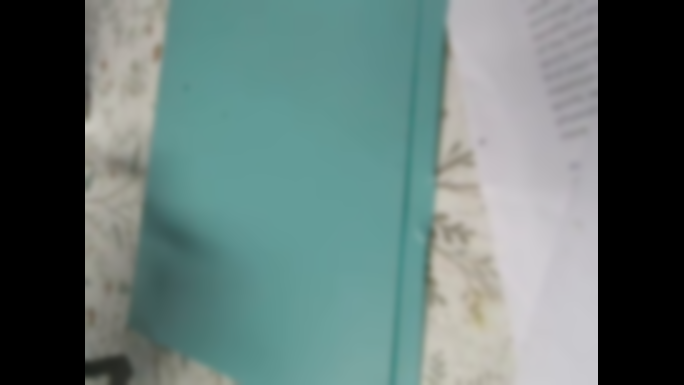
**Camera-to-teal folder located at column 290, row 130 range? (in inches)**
About 11.5 inches

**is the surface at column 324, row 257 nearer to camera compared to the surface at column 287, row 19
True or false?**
True

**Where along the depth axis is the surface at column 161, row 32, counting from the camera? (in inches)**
About 16.8 inches

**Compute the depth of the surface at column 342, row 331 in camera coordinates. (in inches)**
About 10.0 inches

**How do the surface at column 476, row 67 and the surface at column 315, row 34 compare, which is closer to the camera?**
The surface at column 476, row 67

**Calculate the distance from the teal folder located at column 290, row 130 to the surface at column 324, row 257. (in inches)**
About 3.0 inches

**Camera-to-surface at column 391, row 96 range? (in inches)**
About 9.7 inches

